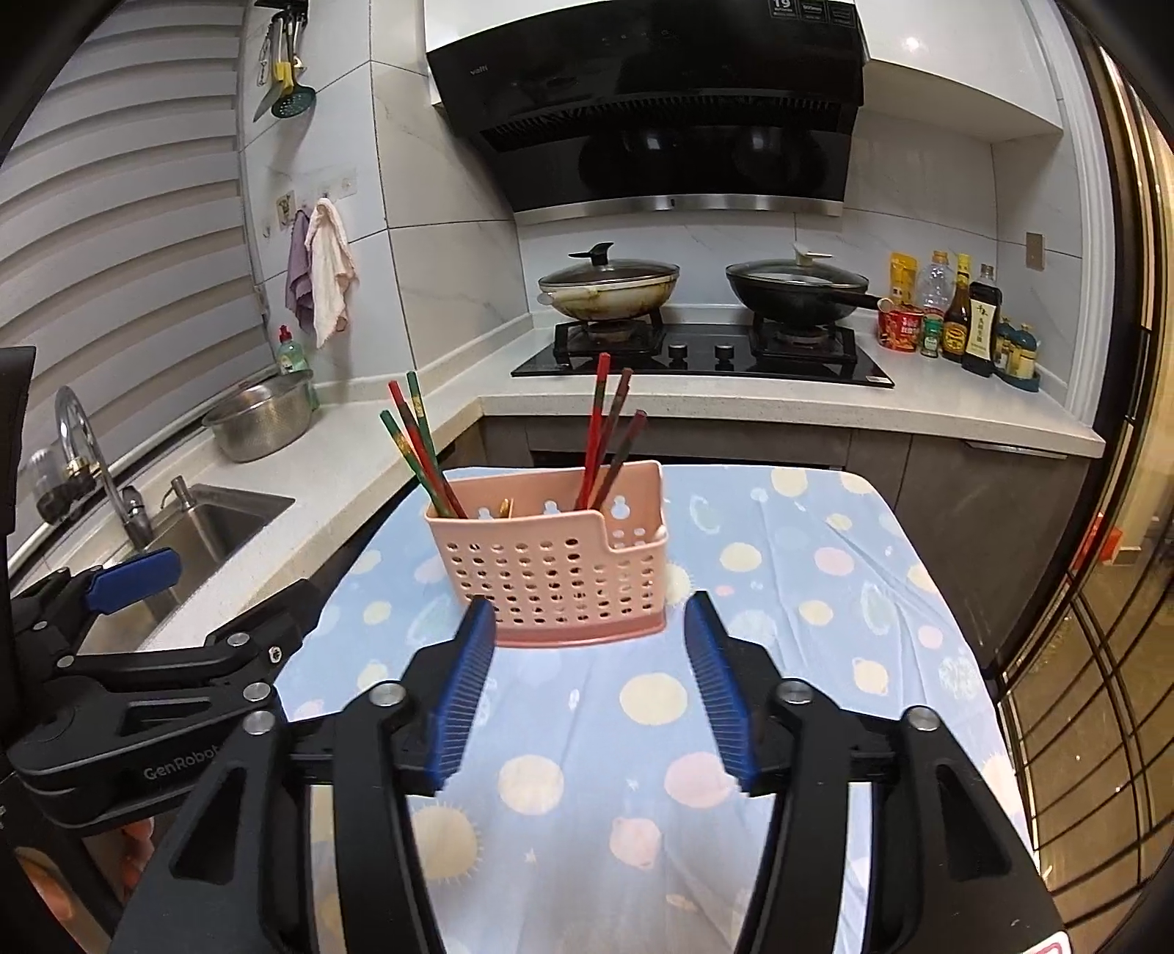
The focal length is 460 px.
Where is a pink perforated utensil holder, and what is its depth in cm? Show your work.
Position in the image: (564, 577)
Opposite edges: (446, 566), (665, 548)
Apparent span = sqrt((665 - 446)**2 + (566 - 548)**2) = 220 px
Actual span ~ 17.6 cm
Depth = focal length * actual span / apparent span = 460 * 17.6 / 220 = 36.8 cm
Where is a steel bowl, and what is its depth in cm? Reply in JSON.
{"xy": [254, 422], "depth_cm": 69.2}
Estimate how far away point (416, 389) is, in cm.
34.3
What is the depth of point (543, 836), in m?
0.245
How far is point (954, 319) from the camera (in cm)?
78.4
